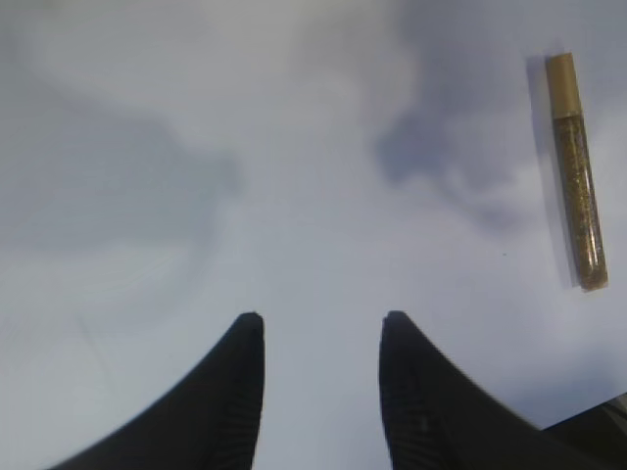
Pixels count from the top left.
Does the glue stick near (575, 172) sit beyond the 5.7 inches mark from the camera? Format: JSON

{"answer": true}

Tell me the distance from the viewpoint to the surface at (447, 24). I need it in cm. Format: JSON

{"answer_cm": 24.9}

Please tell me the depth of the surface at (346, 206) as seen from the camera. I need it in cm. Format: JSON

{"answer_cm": 25.2}

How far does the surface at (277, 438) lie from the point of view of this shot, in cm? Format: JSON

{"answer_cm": 26.2}

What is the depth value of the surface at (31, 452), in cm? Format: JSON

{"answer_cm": 24.4}

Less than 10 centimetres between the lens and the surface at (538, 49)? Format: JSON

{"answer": false}

